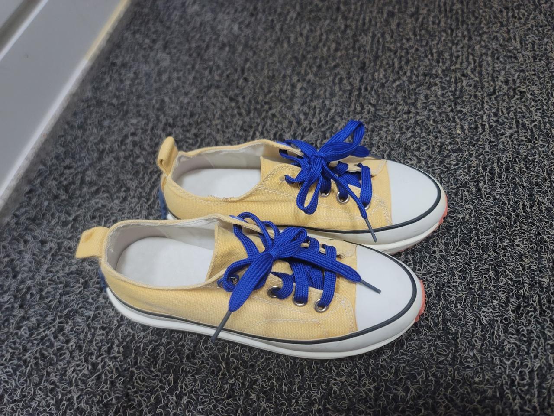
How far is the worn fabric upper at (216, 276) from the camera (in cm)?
29.6
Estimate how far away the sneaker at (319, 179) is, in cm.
34.4
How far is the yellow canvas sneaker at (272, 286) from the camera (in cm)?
29.9
